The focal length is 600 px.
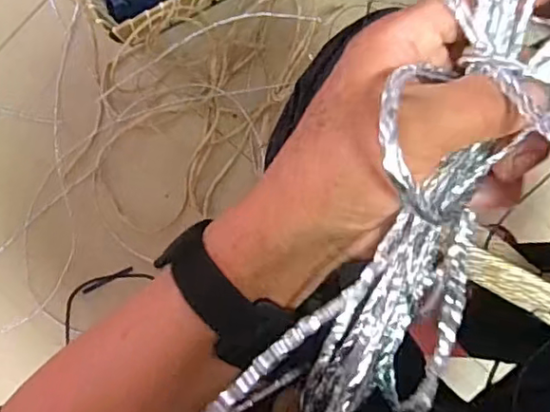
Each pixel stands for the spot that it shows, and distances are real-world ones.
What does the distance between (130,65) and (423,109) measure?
0.701 metres

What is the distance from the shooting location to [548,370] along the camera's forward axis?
1.685 ft

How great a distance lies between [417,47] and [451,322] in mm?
135

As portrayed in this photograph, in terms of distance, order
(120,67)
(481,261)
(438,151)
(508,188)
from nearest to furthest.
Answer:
(438,151)
(508,188)
(481,261)
(120,67)

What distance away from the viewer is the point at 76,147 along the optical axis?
0.852 m

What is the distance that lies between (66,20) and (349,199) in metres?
0.776

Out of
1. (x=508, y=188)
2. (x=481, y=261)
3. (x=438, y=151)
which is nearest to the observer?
(x=438, y=151)

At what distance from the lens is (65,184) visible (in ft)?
2.780

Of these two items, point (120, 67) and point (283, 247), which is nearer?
point (283, 247)

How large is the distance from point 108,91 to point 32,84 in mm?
123

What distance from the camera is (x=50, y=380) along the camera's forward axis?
28.3 centimetres

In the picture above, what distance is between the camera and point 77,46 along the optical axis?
86.3cm

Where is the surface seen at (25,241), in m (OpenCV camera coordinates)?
(-0.368, 0.053, 0.854)

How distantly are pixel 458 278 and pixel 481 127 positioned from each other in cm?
9.5

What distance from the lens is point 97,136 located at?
2.815 ft

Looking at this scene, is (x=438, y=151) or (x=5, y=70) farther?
(x=5, y=70)

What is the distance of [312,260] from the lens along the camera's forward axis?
0.252 meters

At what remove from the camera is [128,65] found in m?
0.849

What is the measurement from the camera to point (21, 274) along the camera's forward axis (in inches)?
33.57

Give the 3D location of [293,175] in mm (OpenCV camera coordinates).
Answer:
(7, -12, 237)

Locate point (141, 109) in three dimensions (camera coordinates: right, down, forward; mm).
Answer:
(-199, -144, 871)

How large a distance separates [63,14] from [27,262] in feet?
1.234

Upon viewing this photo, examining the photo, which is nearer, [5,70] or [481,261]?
[481,261]
